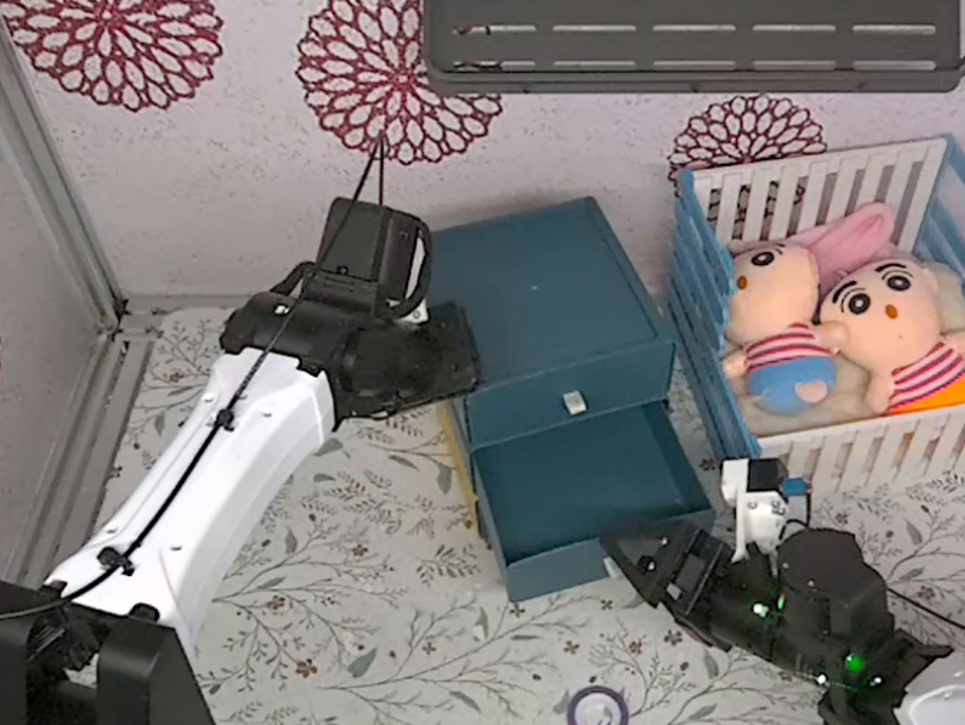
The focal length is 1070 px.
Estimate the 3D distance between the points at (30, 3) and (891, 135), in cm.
86.3
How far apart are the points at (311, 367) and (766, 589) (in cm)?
37.3
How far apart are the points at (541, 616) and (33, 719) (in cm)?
55.2
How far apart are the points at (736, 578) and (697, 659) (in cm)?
19.8
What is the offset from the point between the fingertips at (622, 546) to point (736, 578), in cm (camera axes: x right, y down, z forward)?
8.0, 1.2, -8.1
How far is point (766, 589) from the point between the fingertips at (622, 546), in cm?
13.8
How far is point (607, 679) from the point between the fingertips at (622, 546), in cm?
15.1
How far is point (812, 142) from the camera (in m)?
1.141
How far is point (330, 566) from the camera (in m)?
1.019
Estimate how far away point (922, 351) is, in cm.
103.1
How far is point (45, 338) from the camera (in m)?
1.155
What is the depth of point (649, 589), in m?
0.776
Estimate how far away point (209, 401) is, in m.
0.574
